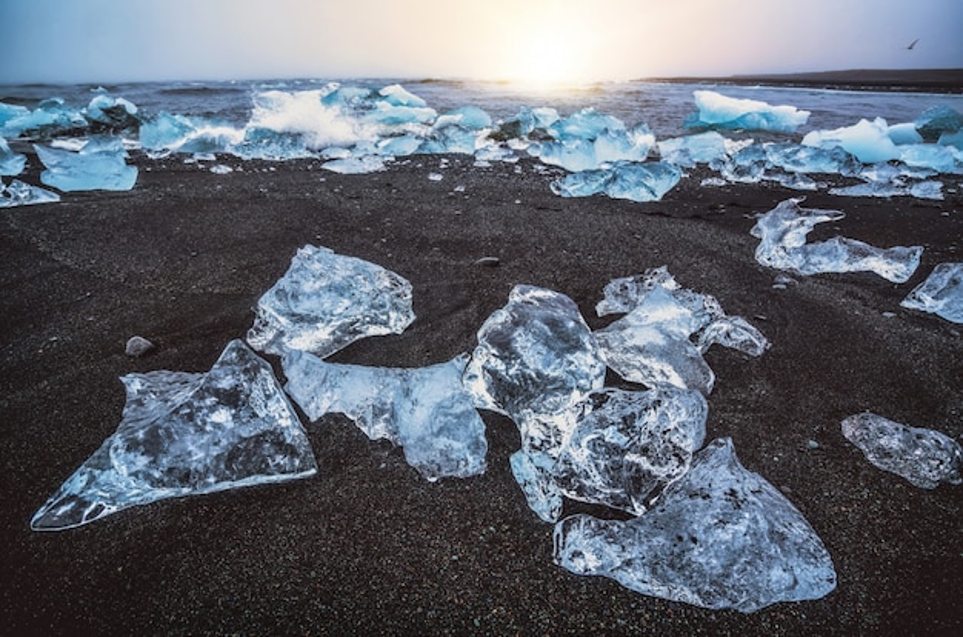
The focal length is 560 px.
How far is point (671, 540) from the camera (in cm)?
78.7
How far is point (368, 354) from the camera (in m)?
1.22
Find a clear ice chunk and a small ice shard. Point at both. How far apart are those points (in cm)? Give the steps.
Clear ice chunk: at (188, 442), depth ~ 87.2 cm
Small ice shard: at (705, 540), depth ~ 77.7 cm
Difference across the image ~ 76.9 cm
Depth difference = 87.2 - 77.7 = 9.5 cm
Distance = sqrt(difference across the image**2 + depth difference**2) = sqrt(76.9**2 + 9.5**2) = 77.5 cm
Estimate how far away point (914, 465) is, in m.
0.94
